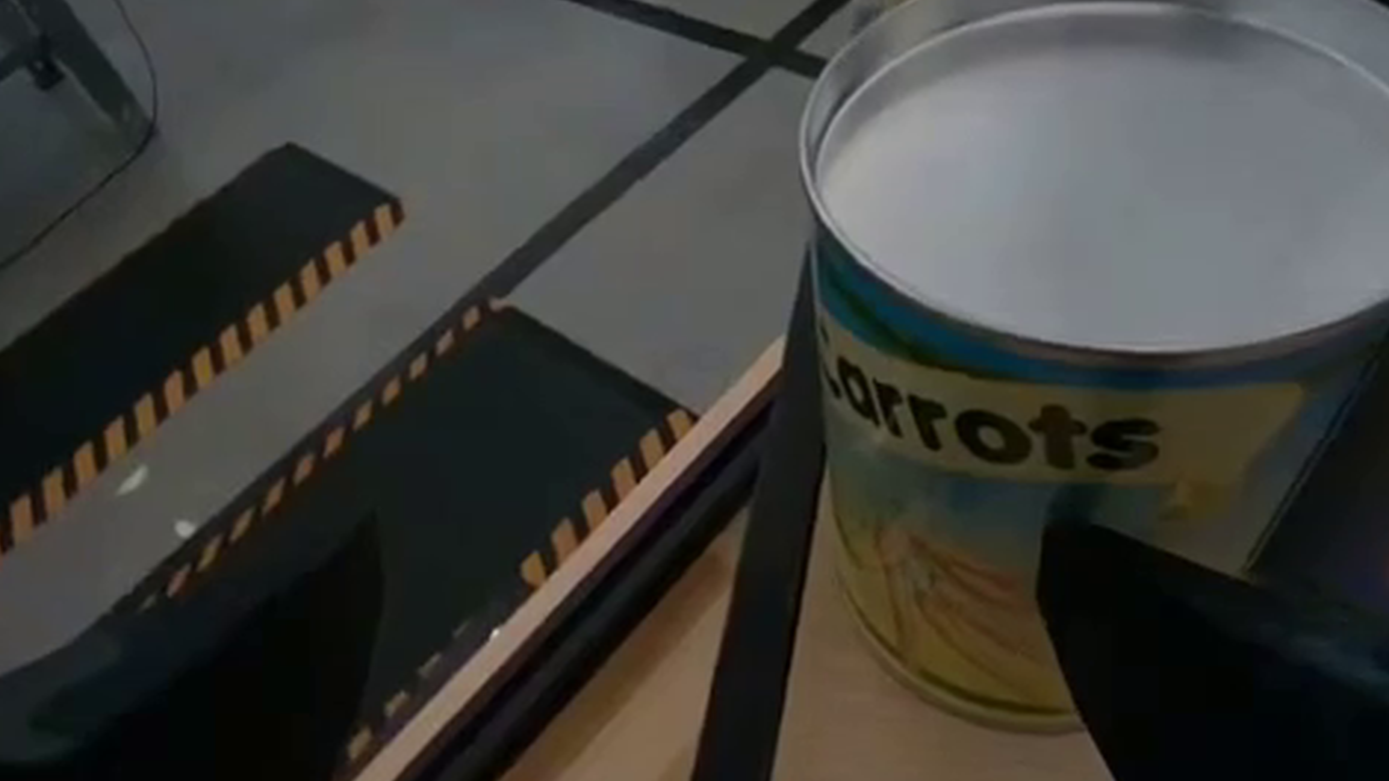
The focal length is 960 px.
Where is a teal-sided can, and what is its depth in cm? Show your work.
Position in the image: (1148, 145)
Endpoints: (806, 121), (1311, 454)
Span in the image = sqrt((1311 - 806)^2 + (454 - 121)^2) = 605 px
True span: about 6.6 cm
Depth = focal length * true span / span in the image = 960 * 6.6 / 605 = 10.5 cm
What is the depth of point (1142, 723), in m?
0.090
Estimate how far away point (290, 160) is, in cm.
213.1
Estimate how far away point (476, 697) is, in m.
0.326
